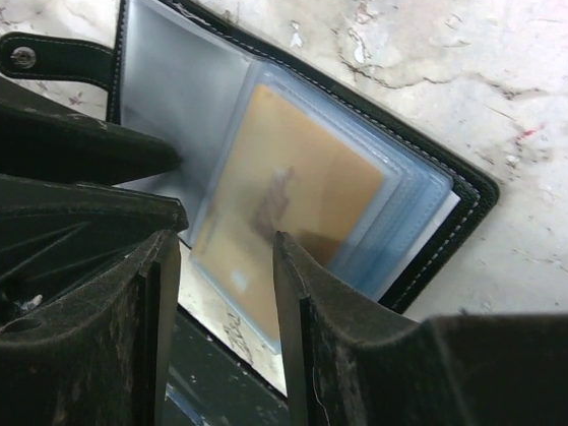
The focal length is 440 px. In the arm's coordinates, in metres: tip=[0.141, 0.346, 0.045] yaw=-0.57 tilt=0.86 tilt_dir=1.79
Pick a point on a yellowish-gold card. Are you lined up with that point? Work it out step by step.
Yellowish-gold card: at (295, 183)
Where the gripper would land if lowered straight down: (270, 217)
Error right in the image ≈ 0.011 m
Error up in the image ≈ 0.016 m
Image right, in the arm's axes = (cos(yaw), sin(yaw)) = (cos(-0.57), sin(-0.57)) = (0.842, -0.540)
Image up, in the arm's axes = (-sin(yaw), cos(yaw)) = (0.540, 0.842)
Move = error right × image right + error up × image up = 0.011 × (0.842, -0.540) + 0.016 × (0.540, 0.842) = (0.018, 0.008) m
Goal = tip + move = (0.141, 0.346) + (0.018, 0.008) = (0.159, 0.354) m
Length of the move = √(0.018² + 0.008²) = 0.01970 m
Lined up (within 0.02 m)? 0.01970 < 0.02, so yes
